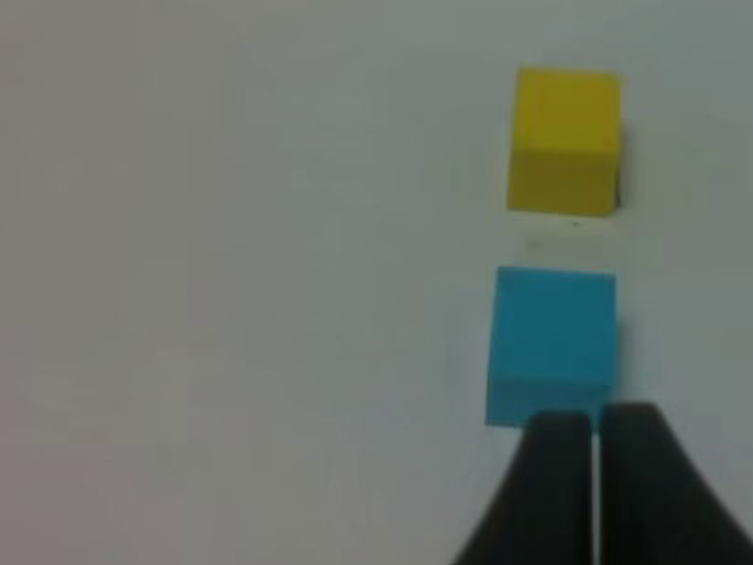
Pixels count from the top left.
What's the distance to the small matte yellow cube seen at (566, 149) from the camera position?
40.2 centimeters
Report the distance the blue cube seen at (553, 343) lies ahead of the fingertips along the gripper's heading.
20.8 centimeters
